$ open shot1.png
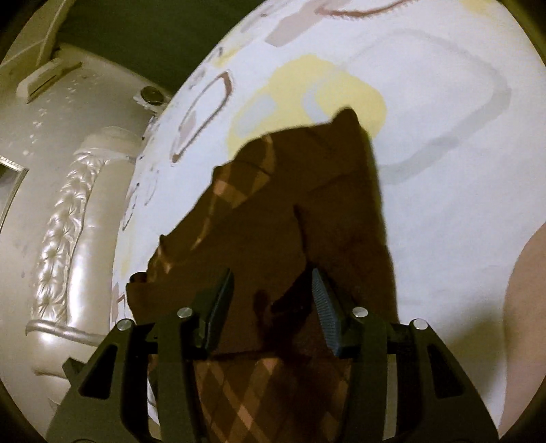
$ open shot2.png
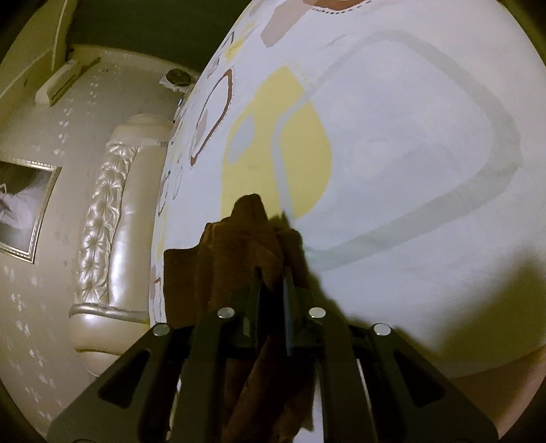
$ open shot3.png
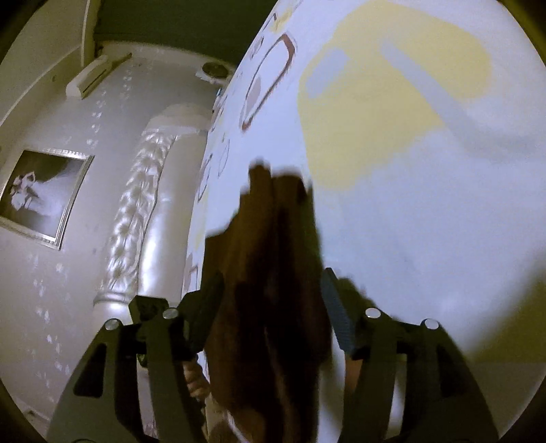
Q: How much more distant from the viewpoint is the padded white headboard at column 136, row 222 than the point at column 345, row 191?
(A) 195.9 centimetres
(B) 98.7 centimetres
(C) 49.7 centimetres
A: B
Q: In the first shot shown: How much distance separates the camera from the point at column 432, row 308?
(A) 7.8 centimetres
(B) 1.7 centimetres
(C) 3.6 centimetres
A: A
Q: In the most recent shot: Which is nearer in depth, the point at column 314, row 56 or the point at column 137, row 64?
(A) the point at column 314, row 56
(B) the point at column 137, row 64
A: A
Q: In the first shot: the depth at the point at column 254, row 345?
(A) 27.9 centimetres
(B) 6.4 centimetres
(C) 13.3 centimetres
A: C
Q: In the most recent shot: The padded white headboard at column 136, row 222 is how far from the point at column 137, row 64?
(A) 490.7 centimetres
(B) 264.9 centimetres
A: B
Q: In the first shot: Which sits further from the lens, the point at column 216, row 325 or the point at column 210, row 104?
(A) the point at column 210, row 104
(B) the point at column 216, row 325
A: A
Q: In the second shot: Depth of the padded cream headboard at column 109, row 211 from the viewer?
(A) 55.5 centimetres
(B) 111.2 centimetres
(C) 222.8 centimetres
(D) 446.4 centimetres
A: B
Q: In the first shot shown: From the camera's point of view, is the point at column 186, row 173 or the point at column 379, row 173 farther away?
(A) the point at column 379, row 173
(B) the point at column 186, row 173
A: B
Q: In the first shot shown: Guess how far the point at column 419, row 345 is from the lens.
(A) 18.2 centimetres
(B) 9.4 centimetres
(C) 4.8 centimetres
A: C
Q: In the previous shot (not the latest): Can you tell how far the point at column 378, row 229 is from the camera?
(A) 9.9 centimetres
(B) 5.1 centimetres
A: A
